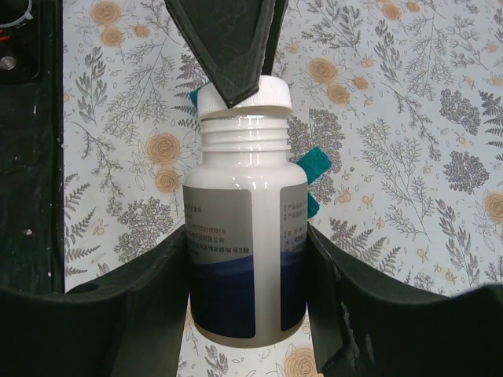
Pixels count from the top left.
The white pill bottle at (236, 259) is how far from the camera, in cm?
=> 10.7
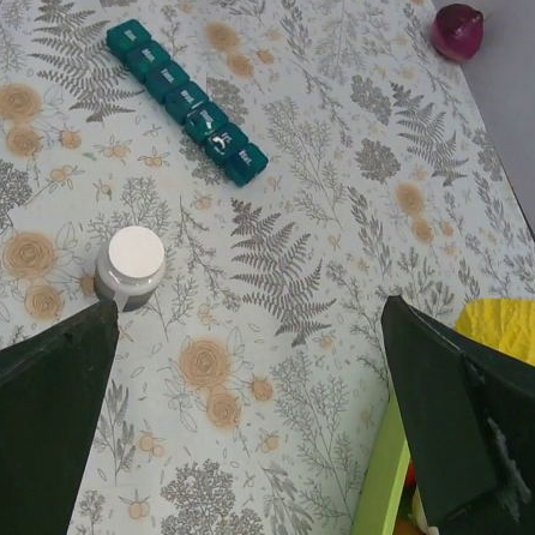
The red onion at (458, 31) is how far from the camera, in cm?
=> 63.6
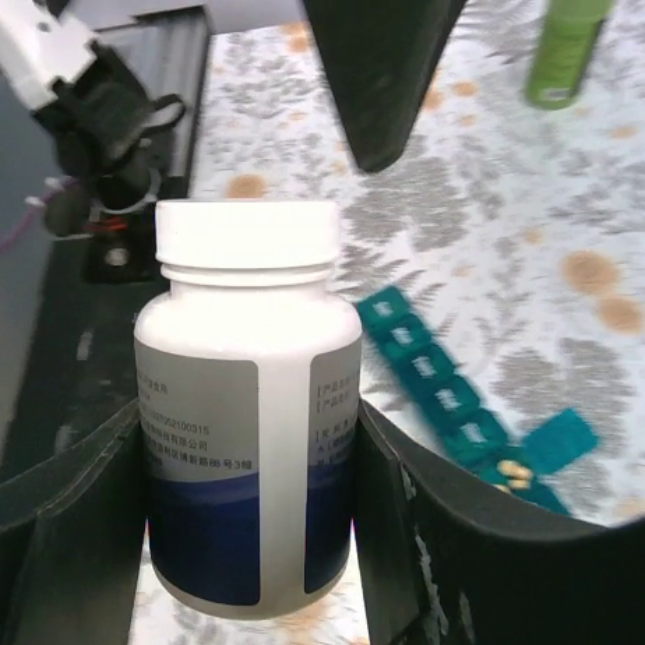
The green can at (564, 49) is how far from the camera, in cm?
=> 45.5
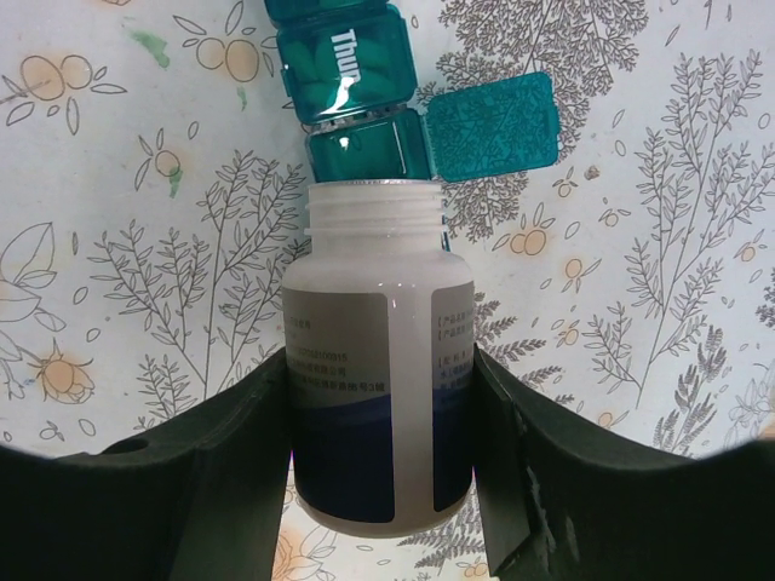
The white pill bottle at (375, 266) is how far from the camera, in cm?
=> 10.7
